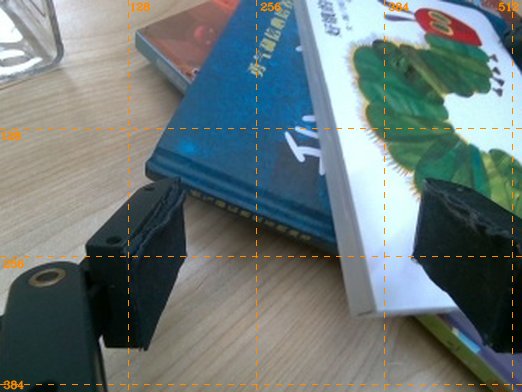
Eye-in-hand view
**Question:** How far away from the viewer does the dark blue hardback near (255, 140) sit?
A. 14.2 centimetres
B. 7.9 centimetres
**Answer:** A. 14.2 centimetres

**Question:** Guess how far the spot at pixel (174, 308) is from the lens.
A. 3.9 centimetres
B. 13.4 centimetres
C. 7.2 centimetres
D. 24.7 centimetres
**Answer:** B. 13.4 centimetres

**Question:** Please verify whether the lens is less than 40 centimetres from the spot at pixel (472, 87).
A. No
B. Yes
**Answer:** B. Yes

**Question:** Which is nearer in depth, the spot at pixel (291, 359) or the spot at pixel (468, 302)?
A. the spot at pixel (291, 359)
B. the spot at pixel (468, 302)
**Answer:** B. the spot at pixel (468, 302)

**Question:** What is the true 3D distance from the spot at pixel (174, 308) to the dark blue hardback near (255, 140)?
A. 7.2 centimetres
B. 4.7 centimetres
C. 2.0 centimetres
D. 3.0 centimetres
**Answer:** A. 7.2 centimetres

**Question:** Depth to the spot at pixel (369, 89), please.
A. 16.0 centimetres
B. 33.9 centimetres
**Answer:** A. 16.0 centimetres

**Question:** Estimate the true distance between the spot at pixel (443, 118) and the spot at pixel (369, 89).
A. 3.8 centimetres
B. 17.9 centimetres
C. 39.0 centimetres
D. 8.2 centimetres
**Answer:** A. 3.8 centimetres

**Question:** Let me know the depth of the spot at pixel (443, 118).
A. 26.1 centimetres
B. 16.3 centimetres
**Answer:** B. 16.3 centimetres

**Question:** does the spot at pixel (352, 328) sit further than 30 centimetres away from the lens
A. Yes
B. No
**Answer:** B. No

